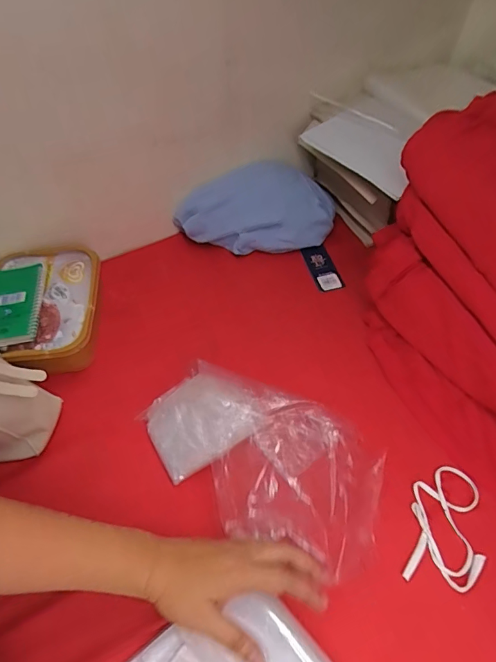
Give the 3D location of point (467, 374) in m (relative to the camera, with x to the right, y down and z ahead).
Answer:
(0.270, 0.053, 0.529)

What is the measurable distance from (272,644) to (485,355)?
15.28 inches

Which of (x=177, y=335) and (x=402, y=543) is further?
(x=177, y=335)

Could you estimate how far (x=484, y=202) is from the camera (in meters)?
0.489

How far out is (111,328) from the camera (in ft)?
2.365

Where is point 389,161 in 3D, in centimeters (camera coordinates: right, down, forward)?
(22.9, -27.6, 69.8)

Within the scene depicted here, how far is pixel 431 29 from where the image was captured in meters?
0.816

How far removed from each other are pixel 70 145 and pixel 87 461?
1.354ft

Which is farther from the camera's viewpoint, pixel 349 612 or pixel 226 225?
pixel 226 225

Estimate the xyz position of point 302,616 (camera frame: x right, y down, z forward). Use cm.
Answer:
(5.7, 29.7, 44.8)

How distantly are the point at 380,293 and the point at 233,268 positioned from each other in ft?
0.940

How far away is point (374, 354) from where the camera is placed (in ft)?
2.160

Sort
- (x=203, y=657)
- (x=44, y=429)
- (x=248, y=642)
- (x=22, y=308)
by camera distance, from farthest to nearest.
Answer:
(x=22, y=308) > (x=44, y=429) > (x=203, y=657) > (x=248, y=642)

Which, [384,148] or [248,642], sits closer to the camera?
[248,642]

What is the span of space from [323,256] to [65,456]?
530 mm

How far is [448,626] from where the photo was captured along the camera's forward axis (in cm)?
45.5

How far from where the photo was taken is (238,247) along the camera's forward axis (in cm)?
78.1

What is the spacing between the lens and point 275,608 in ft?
1.461

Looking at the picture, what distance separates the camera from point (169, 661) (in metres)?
0.435

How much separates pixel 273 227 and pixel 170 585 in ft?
1.889

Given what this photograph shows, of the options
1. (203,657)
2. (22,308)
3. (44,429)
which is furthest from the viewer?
(22,308)

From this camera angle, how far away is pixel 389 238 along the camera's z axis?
0.635 metres

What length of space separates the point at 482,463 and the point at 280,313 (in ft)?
1.205
